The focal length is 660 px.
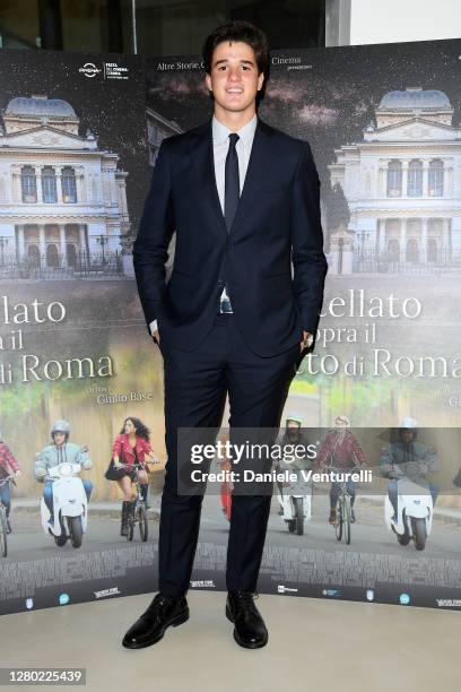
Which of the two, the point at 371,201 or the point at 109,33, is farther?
the point at 109,33

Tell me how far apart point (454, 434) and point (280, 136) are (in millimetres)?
1240

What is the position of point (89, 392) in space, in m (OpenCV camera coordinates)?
(-0.53, 0.18, 2.50)

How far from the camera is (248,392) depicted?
218 centimetres

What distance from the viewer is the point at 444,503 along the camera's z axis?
8.09 feet

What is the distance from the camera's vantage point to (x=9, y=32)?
285 cm

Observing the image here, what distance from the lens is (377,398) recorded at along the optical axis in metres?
2.47

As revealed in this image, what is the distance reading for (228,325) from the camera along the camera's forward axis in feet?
6.96

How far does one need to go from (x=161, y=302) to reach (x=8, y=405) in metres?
0.69

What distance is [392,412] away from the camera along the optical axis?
2.47m

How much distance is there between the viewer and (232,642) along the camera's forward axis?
2262 mm

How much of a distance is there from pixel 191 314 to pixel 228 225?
1.02ft

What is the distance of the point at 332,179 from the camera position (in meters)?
2.39

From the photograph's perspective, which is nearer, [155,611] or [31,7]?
[155,611]

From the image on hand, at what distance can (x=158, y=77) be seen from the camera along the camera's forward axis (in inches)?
95.3

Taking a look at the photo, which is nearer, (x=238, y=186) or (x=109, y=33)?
(x=238, y=186)

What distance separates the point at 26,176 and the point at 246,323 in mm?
948

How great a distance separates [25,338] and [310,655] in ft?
4.80

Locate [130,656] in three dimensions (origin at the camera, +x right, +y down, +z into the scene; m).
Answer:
(-0.33, 1.02, 2.17)

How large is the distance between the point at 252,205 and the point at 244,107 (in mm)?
327

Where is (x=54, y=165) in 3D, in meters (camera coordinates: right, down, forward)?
(-0.62, -0.64, 2.34)
